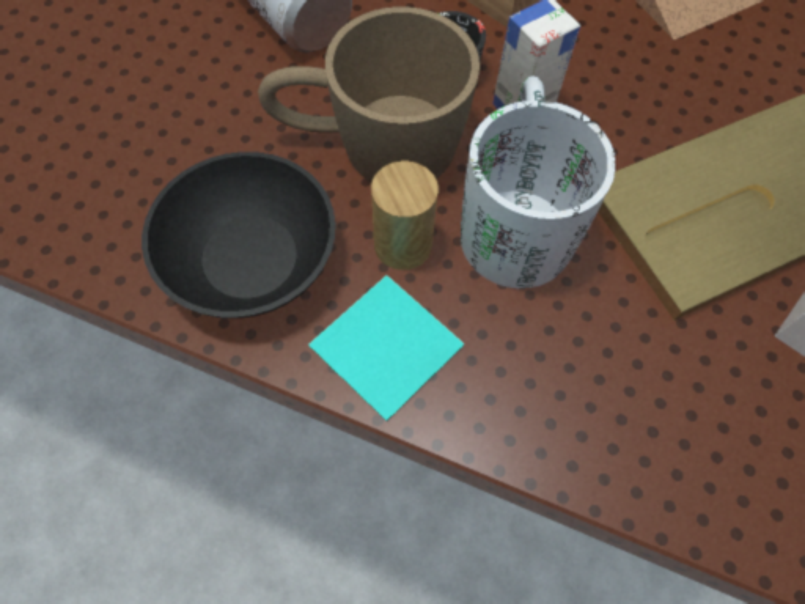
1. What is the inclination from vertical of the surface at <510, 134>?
~0 degrees
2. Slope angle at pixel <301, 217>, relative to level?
~45 degrees
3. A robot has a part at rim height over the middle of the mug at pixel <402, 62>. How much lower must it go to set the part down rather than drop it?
~6.1 cm
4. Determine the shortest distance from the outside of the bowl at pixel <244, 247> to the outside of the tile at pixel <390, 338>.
~2.4 cm
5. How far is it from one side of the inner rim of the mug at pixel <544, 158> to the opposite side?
~6.4 cm
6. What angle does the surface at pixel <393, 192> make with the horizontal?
~0 degrees
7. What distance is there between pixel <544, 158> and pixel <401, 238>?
~9.5 cm
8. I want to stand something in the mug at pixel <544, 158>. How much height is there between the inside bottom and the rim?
~7.2 cm
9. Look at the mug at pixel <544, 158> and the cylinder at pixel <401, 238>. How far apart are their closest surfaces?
~1.5 cm
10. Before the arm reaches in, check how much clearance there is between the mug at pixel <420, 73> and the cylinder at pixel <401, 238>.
~1.5 cm
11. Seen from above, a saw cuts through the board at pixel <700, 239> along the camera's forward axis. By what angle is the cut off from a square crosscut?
~25 degrees
